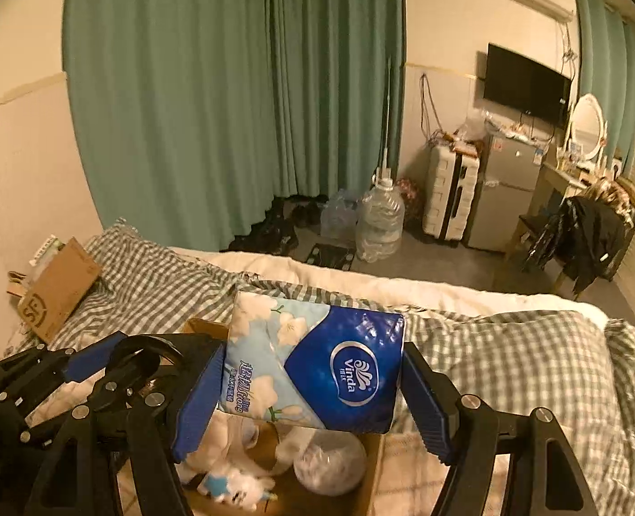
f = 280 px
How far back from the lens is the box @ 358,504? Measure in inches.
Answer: 6.5 in.
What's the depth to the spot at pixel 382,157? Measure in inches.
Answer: 78.1 in.
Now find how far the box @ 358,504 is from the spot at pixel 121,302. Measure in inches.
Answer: 20.7 in.
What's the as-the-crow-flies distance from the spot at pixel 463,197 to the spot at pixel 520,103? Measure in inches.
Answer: 36.3 in.
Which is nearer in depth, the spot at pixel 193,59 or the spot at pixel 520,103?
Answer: The spot at pixel 193,59.
